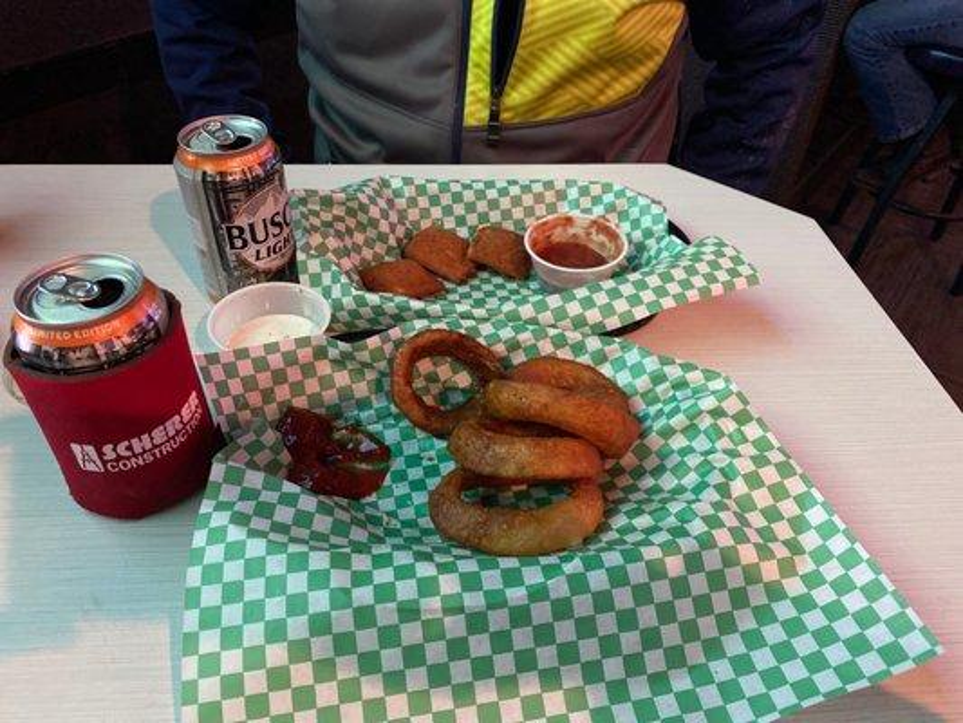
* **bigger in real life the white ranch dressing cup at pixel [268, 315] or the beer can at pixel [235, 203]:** the beer can
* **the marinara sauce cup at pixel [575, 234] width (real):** 6.8 cm
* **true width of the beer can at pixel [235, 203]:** 6.0 cm
